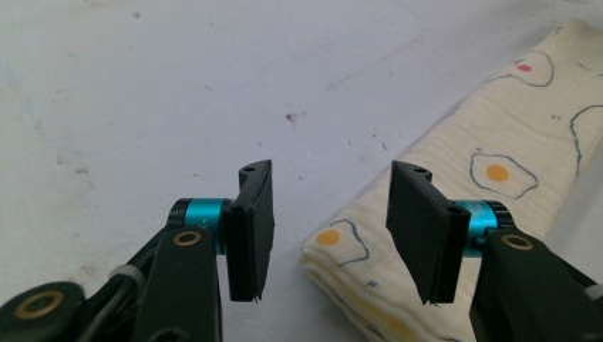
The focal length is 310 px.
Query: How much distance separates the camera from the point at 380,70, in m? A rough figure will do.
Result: 0.22 m.
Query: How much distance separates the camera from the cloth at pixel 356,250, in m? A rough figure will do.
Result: 0.12 m.
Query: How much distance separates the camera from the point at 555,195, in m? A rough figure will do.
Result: 0.15 m.
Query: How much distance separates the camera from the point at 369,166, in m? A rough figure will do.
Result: 0.17 m.
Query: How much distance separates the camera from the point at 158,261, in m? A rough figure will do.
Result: 0.06 m.
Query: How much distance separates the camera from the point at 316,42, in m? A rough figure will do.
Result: 0.24 m.
